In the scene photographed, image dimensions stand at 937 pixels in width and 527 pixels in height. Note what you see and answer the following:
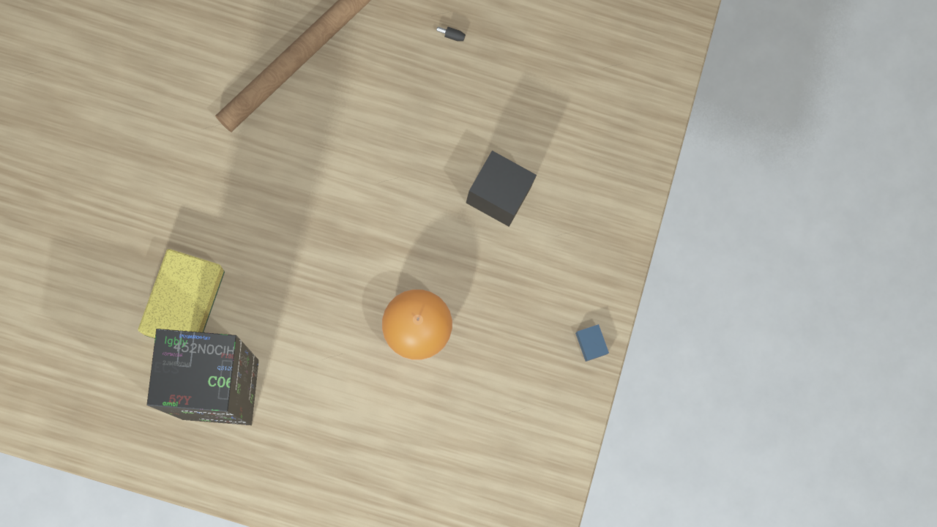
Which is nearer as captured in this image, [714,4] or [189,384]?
[189,384]

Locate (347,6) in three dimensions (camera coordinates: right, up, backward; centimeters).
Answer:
(-13.3, 28.2, -137.4)

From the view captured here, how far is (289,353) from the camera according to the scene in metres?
1.324

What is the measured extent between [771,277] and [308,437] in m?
1.054

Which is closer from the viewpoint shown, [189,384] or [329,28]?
[189,384]

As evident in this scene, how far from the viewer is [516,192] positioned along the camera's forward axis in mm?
1315

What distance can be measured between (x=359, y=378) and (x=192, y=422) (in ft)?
0.586

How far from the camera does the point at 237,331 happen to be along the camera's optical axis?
52.17 inches

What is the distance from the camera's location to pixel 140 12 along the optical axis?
1.384 m

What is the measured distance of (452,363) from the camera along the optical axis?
133.3cm

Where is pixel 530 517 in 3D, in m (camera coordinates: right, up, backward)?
(0.064, -0.265, -1.308)

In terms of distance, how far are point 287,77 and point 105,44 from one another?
0.205 m

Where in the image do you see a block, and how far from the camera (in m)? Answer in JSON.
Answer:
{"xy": [591, 342], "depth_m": 1.332}

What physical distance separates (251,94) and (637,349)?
93.9 cm

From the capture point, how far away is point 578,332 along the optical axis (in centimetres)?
133.3

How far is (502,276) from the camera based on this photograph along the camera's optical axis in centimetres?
135.4

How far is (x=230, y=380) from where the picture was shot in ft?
3.664

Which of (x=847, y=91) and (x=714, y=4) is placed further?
(x=847, y=91)
